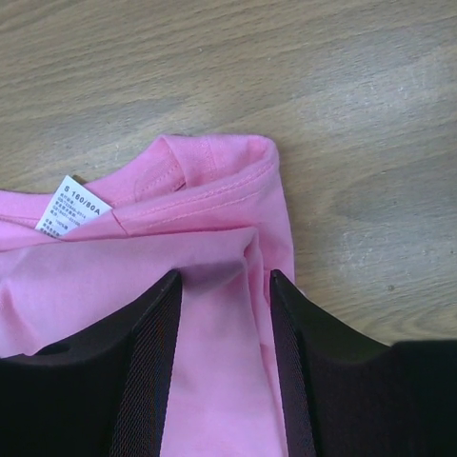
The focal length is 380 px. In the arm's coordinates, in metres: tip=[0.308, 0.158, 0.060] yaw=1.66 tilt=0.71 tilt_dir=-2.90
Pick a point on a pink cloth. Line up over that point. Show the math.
Pink cloth: at (199, 209)
Where the gripper would land: (231, 265)
Offset right in the picture ≈ -0.015 m
Offset up in the picture ≈ 0.025 m
Picture right, in the arm's axes = (cos(yaw), sin(yaw)) = (cos(1.66), sin(1.66)) = (-0.089, 0.996)
Picture up, in the arm's axes = (-sin(yaw), cos(yaw)) = (-0.996, -0.089)
Move = offset right × picture right + offset up × picture up = -0.015 × (-0.089, 0.996) + 0.025 × (-0.996, -0.089) = (-0.024, -0.017) m
Target = tip + move = (0.308, 0.158) + (-0.024, -0.017) = (0.284, 0.141) m
Length of the move = √((-0.024)² + (-0.017)²) = 0.029 m
Already lined up (within 0.02 m)? 0.029 ≥ 0.02, so no
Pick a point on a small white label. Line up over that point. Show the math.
Small white label: at (74, 207)
Where the gripper would land: (231, 265)
Offset right in the picture ≈ -0.084 m
Offset up in the picture ≈ 0.026 m
Picture right, in the arm's axes = (cos(yaw), sin(yaw)) = (cos(1.66), sin(1.66)) = (-0.089, 0.996)
Picture up, in the arm's axes = (-sin(yaw), cos(yaw)) = (-0.996, -0.089)
Move = offset right × picture right + offset up × picture up = -0.084 × (-0.089, 0.996) + 0.026 × (-0.996, -0.089) = (-0.018, -0.086) m
Target = tip + move = (0.308, 0.158) + (-0.018, -0.086) = (0.290, 0.072) m
Length of the move = √((-0.018)² + (-0.086)²) = 0.088 m
Already lined up (within 0.02 m)? 0.088 ≥ 0.02, so no
